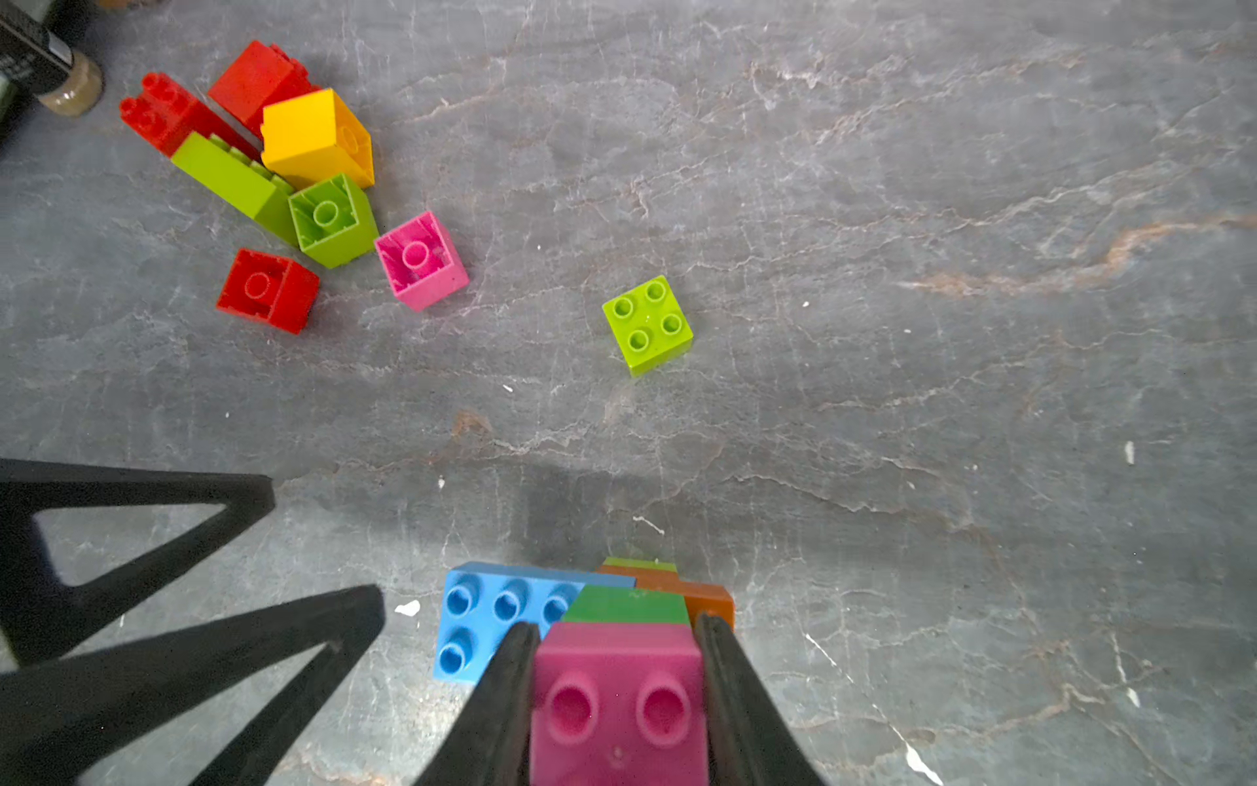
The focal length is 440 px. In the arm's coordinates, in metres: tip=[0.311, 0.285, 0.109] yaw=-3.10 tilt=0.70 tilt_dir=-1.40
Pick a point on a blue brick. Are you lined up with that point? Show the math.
Blue brick: pixel (495, 596)
Spot straight below the gripper: (618, 642)
Error right in the image ≈ -0.045 m
Error up in the image ≈ -0.001 m
Image right, in the arm's axes = (cos(yaw), sin(yaw)) = (cos(-3.10), sin(-3.10)) = (-0.999, -0.042)
Image up, in the arm's axes = (-sin(yaw), cos(yaw)) = (0.042, -0.999)
Move = error right * image right + error up * image up = -0.045 * (-0.999, -0.042) + (-0.001) * (0.042, -0.999) = (0.045, 0.003) m
Target = tip + move = (0.311, 0.285) + (0.045, 0.003) = (0.356, 0.288) m
Distance to move = sqrt(0.045^2 + 0.003^2) = 0.045 m
Lined up (within 0.02 m)? 0.045 >= 0.02, so no
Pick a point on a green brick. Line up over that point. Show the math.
Green brick: pixel (652, 331)
Spot straight below the gripper: (618, 642)
Error right in the image ≈ 0.006 m
Error up in the image ≈ 0.097 m
Image right, in the arm's axes = (cos(yaw), sin(yaw)) = (cos(-3.10), sin(-3.10)) = (-0.999, -0.042)
Image up, in the arm's axes = (-sin(yaw), cos(yaw)) = (0.042, -0.999)
Move = error right * image right + error up * image up = 0.006 * (-0.999, -0.042) + 0.097 * (0.042, -0.999) = (-0.002, -0.097) m
Target = tip + move = (0.311, 0.285) + (-0.002, -0.097) = (0.309, 0.188) m
Distance to move = sqrt((-0.002)^2 + (-0.097)^2) = 0.097 m
Lined up already (within 0.02 m)? 0.097 >= 0.02, so no
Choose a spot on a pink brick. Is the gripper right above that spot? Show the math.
Pink brick: pixel (425, 271)
Spot straight below the gripper: (618, 642)
Error right in the image ≈ -0.105 m
Error up in the image ≈ 0.129 m
Image right, in the arm's axes = (cos(yaw), sin(yaw)) = (cos(-3.10), sin(-3.10)) = (-0.999, -0.042)
Image up, in the arm's axes = (-sin(yaw), cos(yaw)) = (0.042, -0.999)
Move = error right * image right + error up * image up = -0.105 * (-0.999, -0.042) + 0.129 * (0.042, -0.999) = (0.110, -0.124) m
Target = tip + move = (0.311, 0.285) + (0.110, -0.124) = (0.421, 0.161) m
Distance to move = sqrt(0.110^2 + (-0.124)^2) = 0.166 m
Lined up (within 0.02 m)? 0.166 >= 0.02, so no
